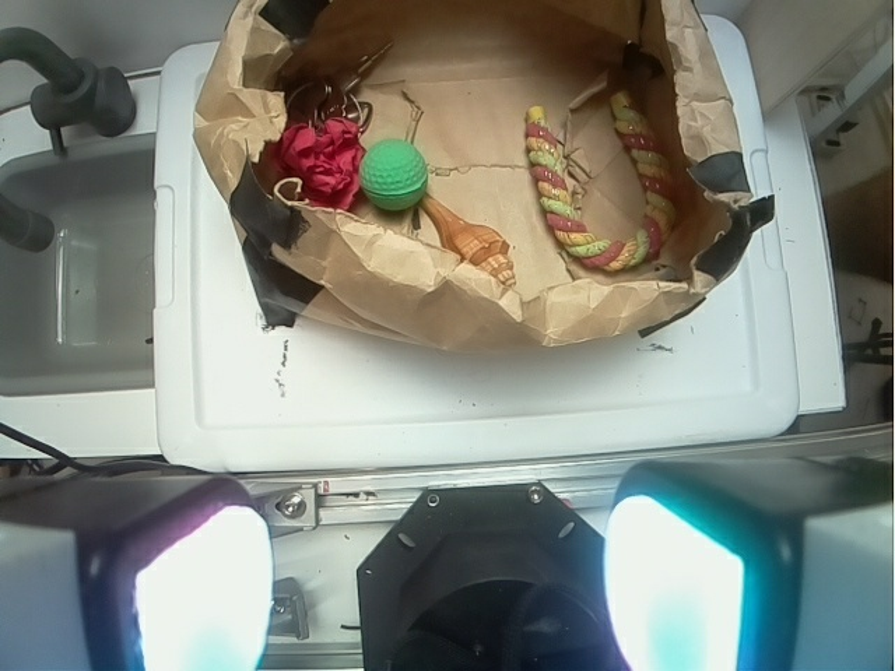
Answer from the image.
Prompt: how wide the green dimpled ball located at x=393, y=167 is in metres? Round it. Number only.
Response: 0.04

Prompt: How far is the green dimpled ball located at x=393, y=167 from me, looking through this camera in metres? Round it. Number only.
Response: 0.26

